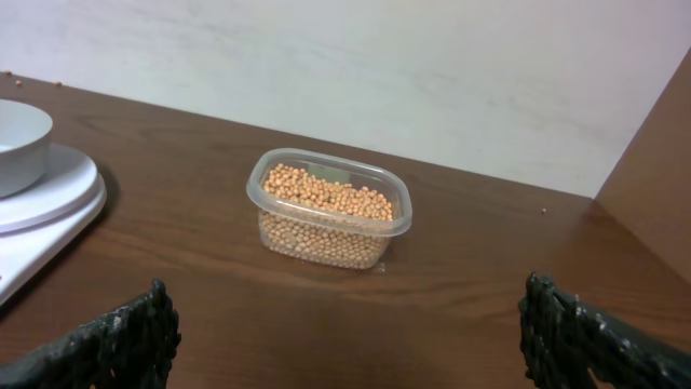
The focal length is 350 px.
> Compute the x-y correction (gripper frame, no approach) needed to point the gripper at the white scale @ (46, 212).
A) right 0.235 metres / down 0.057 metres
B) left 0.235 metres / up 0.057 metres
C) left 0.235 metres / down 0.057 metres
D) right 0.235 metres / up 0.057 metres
C
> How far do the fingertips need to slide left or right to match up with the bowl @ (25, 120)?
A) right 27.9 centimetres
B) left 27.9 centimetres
B
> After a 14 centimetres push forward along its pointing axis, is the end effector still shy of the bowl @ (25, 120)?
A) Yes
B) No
A
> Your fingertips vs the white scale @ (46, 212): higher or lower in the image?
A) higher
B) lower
B
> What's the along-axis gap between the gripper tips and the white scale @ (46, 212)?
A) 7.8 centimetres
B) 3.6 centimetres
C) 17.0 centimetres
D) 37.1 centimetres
C
